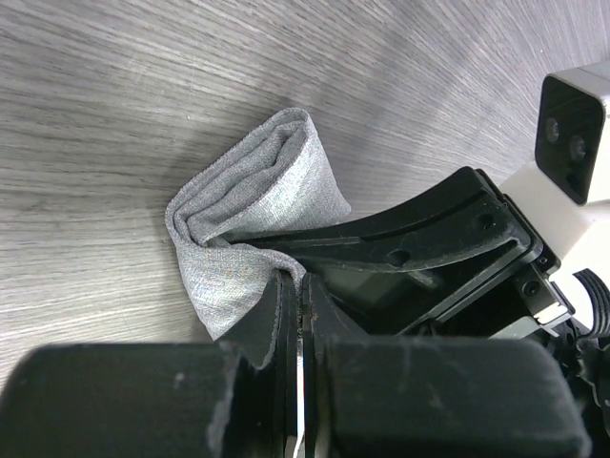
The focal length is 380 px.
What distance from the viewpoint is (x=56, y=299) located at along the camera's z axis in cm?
13.5

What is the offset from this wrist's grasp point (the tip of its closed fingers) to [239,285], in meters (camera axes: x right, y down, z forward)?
(-0.024, 0.005, 0.007)

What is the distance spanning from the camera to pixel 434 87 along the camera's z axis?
0.23 meters

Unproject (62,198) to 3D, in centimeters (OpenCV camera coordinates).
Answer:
(-7.7, -1.0, 11.8)

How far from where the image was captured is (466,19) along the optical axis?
0.21 meters

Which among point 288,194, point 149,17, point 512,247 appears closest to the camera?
point 149,17

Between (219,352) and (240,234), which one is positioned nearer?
(219,352)

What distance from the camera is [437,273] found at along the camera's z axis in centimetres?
14.6

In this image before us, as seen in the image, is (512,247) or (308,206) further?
(308,206)

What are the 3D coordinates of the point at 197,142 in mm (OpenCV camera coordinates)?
(-40, -33, 139)

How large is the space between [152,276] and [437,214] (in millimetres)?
122

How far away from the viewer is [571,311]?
0.428ft

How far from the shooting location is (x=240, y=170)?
15.3 centimetres

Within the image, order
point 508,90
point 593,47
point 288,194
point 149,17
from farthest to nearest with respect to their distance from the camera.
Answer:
point 593,47 → point 508,90 → point 288,194 → point 149,17

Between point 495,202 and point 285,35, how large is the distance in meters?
0.10

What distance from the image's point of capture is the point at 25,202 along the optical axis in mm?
111

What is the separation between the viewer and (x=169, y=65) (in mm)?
118

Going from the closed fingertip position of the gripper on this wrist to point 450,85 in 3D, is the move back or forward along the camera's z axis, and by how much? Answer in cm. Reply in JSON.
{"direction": "forward", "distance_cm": 8.8}

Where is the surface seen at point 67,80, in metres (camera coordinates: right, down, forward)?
(-0.066, -0.041, 0.102)

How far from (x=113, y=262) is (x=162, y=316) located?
0.04m

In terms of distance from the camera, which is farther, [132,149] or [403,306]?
[403,306]

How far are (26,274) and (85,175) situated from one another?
0.130ft

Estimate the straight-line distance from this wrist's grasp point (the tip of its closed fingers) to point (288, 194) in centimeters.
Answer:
3.4

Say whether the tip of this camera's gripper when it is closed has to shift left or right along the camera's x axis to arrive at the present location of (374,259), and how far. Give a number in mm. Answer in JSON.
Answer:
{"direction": "right", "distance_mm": 30}

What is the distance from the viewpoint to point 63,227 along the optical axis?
12.3 centimetres

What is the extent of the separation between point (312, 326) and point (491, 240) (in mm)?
78

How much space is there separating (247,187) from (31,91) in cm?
7.5
